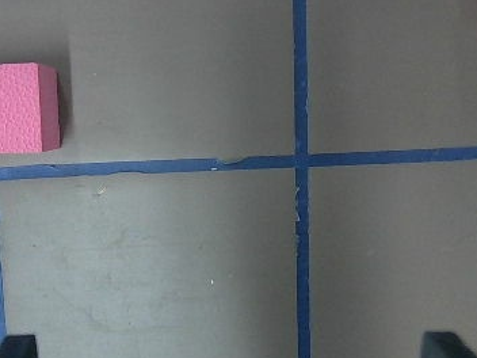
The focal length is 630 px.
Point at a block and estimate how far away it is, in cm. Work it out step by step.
Location: (2, 103)
Edges: (3, 64), (5, 152)
Size in pixels = √((5 − 3)² + (152 − 64)²) = 88 px
Real size ≈ 5.8 cm
Depth = focal length × real size ÷ size in pixels = 630 × 5.8 ÷ 88 = 41.5 cm
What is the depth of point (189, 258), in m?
0.49
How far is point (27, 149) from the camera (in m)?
0.42
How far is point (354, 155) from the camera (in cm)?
47.6
